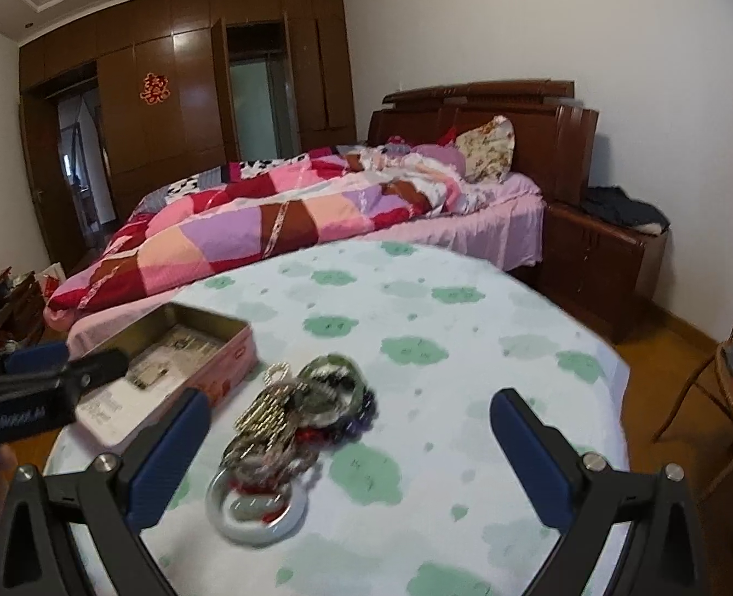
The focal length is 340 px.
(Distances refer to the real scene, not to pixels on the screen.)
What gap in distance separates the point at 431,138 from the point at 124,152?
279.8cm

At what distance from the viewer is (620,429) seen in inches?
8.63

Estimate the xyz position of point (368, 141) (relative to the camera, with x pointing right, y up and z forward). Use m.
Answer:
(0.031, 1.402, 2.781)

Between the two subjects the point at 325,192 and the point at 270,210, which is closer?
the point at 270,210

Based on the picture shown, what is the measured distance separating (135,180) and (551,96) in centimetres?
344.1

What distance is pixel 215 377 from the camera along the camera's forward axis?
0.922 ft

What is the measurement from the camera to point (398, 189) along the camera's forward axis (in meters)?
1.26

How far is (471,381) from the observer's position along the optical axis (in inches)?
11.55

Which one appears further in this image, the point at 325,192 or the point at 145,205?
the point at 145,205

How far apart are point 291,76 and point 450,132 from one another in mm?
1908

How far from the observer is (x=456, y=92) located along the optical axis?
1.83 meters

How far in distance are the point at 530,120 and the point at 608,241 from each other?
2.430ft

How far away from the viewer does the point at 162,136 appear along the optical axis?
8.230 feet

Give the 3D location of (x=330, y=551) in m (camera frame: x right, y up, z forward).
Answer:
(-0.020, -0.159, 0.165)

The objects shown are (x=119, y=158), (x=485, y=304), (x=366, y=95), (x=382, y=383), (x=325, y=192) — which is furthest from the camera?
(x=366, y=95)

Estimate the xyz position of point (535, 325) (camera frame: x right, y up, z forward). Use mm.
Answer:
(194, -31, 349)

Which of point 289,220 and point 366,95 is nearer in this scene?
point 289,220

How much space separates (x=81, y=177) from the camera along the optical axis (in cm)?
295.0

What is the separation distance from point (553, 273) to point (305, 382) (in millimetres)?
1453

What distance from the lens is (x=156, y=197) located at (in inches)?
63.02

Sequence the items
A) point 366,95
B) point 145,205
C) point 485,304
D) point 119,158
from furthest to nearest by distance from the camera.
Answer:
point 366,95 → point 119,158 → point 145,205 → point 485,304

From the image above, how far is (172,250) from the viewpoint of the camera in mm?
859
